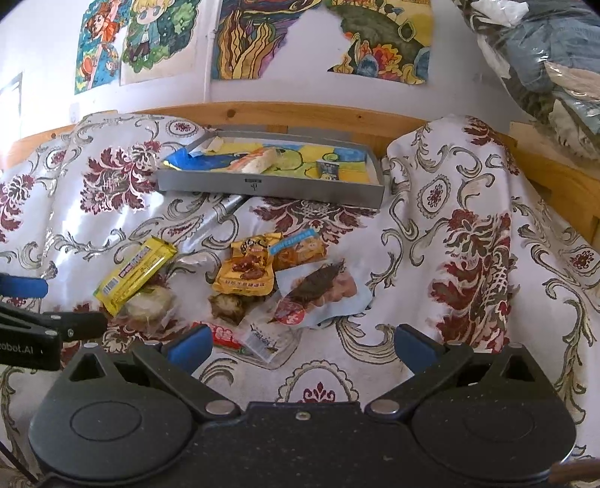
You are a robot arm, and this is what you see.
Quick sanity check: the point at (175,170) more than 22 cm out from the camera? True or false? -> true
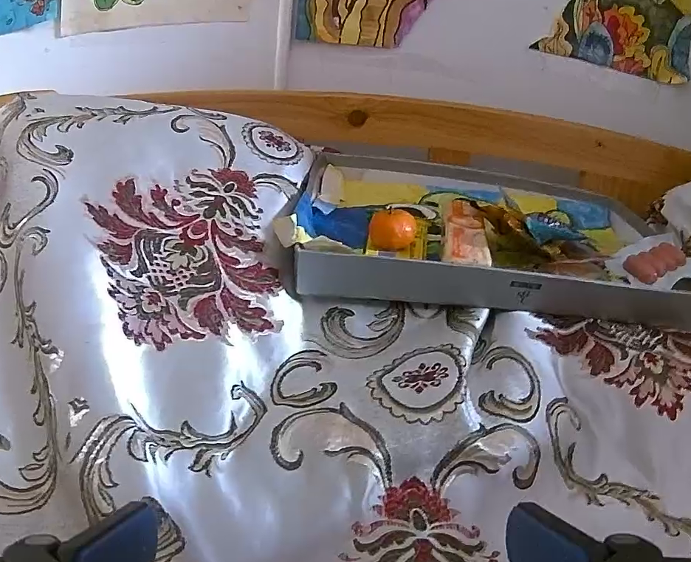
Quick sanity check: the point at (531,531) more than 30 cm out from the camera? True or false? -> false
